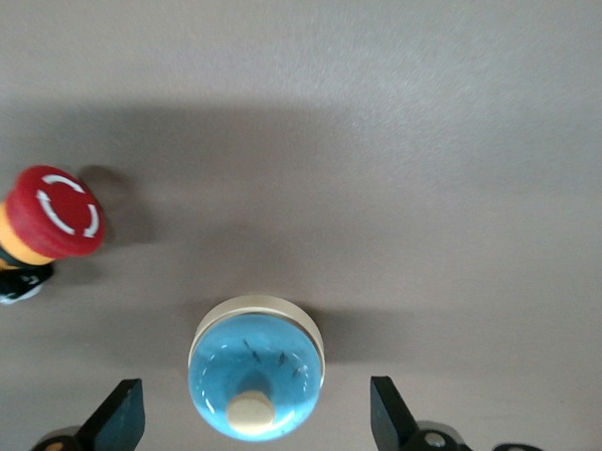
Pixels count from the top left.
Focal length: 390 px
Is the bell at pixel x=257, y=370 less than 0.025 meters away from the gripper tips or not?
Yes.
